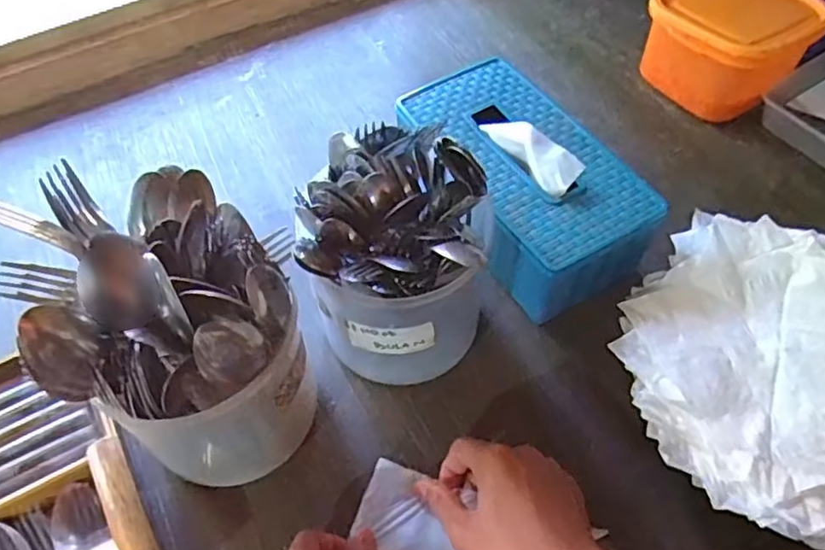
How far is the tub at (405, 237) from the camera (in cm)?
49.0
